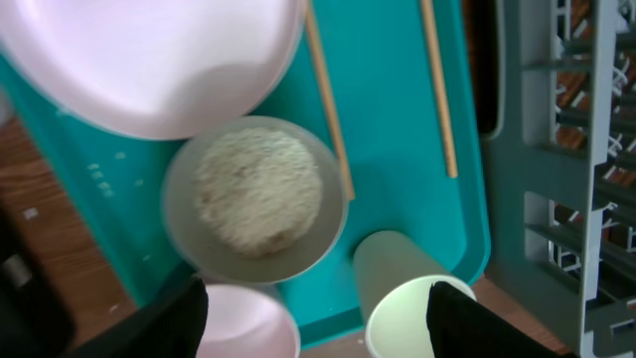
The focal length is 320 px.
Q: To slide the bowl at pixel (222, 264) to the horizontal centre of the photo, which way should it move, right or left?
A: right
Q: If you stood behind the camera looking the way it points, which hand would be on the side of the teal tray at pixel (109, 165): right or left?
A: left
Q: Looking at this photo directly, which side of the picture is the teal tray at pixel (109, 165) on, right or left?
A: left
